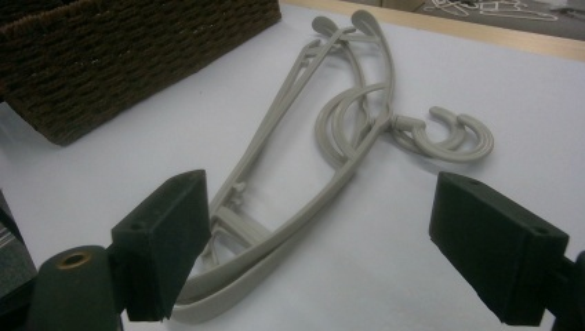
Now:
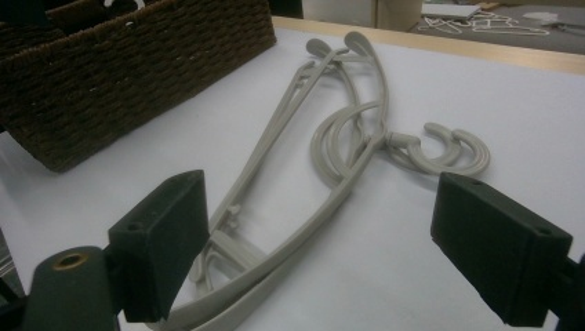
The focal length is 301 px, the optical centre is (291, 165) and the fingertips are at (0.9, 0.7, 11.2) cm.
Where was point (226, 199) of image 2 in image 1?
[231, 177]
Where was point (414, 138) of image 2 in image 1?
[419, 122]
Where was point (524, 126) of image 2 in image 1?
[529, 112]
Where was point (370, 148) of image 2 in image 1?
[375, 130]
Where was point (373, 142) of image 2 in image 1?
[378, 125]
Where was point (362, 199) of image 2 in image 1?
[365, 180]
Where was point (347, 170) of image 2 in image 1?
[352, 151]
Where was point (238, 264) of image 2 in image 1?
[243, 239]
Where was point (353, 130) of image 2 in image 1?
[359, 111]
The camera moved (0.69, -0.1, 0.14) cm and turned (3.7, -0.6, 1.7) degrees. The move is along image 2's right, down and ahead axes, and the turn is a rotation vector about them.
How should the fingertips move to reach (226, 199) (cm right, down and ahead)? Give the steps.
Same point in image 1: (231, 177)
Lens distortion: small
With the camera's turn undone = (231, 177) rotated by (-3.7, 0.6, -1.7) degrees = (235, 198)
Parallax in x = 235 - 226 = 9 px, too small to triangulate
Estimated depth ≈ 25.7 cm
Right of the camera = (x - centre x) * depth / focal length = (226 - 291) * 25.7 / 301 = -5.5 cm
Down from the camera = (y - centre y) * depth / focal length = (199 - 165) * 25.7 / 301 = 2.9 cm
Offset = (right, down, depth) - fingertips = (-5.5, 2.9, 25.7) - (0.9, 0.7, 11.2) = (-6.4, 2.2, 14.5) cm
Would the fingertips close on that exact spot? no
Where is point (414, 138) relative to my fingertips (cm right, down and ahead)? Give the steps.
Same point in image 1: (419, 122)
Lens distortion: small
With the camera's turn undone = (419, 122) rotated by (-3.7, 0.6, -1.7) degrees = (421, 138)
Parallax in x = 421 - 414 = 7 px, too small to triangulate
Estimated depth ≈ 26.1 cm
Right of the camera = (x - centre x) * depth / focal length = (414 - 291) * 26.1 / 301 = 10.7 cm
Down from the camera = (y - centre y) * depth / focal length = (138 - 165) * 26.1 / 301 = -2.3 cm
Offset = (right, down, depth) - fingertips = (10.7, -2.3, 26.1) - (0.9, 0.7, 11.2) = (9.8, -3.0, 14.9) cm
Would the fingertips close on that exact spot? no
